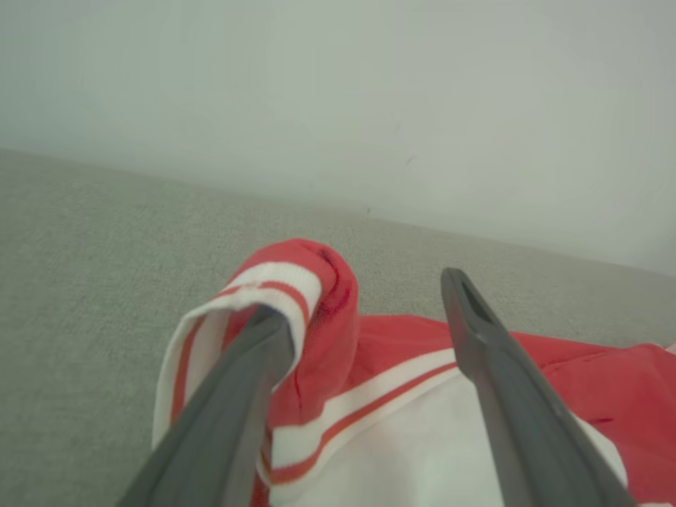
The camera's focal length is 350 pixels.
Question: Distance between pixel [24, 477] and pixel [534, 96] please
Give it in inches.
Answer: 21.2 in.

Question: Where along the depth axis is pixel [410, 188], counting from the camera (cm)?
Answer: 48.7 cm.

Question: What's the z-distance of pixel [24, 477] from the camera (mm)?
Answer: 121 mm.

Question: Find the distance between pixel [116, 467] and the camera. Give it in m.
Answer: 0.131 m.

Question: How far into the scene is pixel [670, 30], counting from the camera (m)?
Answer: 0.368 m.

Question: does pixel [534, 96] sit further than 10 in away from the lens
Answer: Yes.

